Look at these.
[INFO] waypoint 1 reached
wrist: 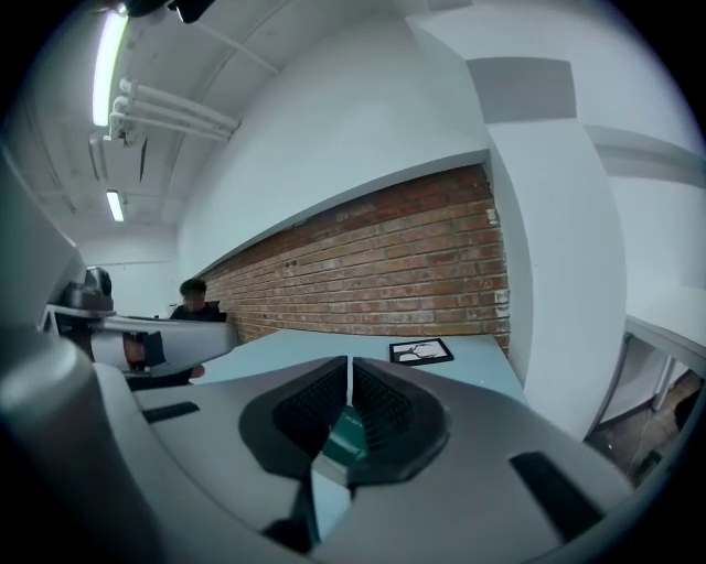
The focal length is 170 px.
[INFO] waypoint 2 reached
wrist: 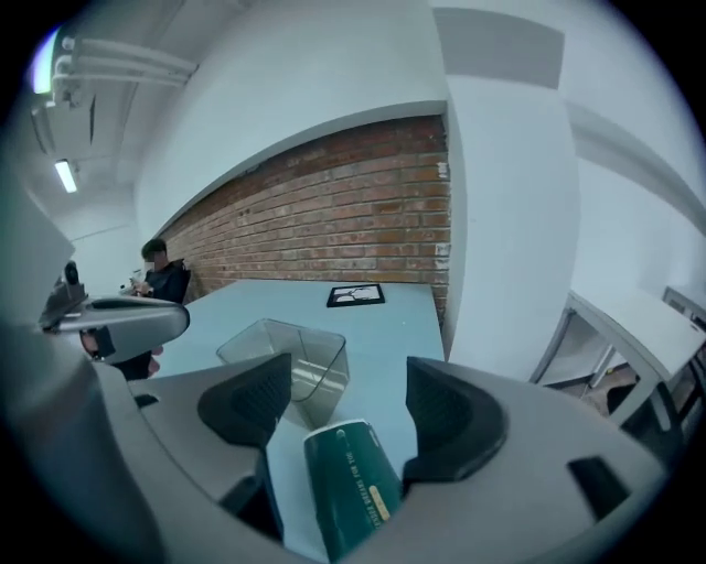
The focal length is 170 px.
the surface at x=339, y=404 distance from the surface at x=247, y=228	1.075 meters
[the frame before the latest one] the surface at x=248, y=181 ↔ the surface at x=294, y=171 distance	0.526 meters
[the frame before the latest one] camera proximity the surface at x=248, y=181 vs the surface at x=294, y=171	the surface at x=294, y=171
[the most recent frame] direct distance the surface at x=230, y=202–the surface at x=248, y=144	0.481 meters
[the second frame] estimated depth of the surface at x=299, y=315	0.550 meters
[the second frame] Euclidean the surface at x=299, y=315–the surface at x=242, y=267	0.809 meters
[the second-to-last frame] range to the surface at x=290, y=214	0.820 meters
